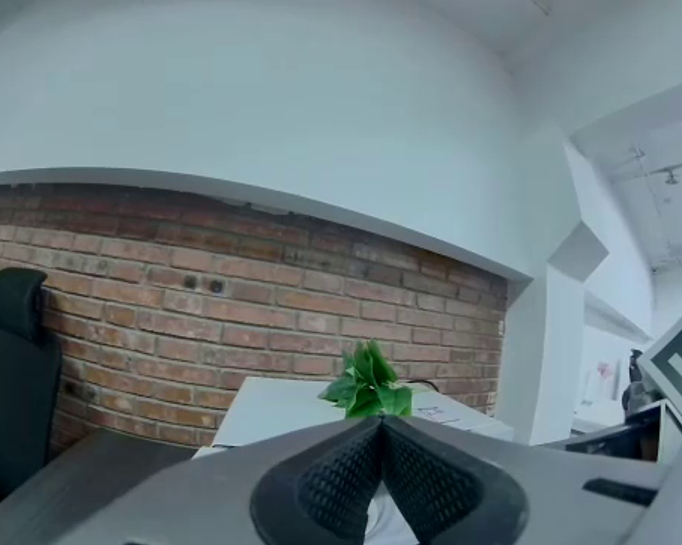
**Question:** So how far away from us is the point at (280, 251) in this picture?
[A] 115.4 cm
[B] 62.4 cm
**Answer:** [B] 62.4 cm

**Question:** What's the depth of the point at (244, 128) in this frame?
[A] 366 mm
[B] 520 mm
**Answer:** [B] 520 mm

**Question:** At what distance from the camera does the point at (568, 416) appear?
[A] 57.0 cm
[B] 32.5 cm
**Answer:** [A] 57.0 cm

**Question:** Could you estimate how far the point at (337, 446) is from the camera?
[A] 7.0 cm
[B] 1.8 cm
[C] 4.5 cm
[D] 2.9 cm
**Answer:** [A] 7.0 cm

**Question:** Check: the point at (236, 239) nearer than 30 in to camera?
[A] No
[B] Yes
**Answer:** [B] Yes

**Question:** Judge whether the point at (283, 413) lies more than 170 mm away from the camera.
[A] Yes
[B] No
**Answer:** [A] Yes

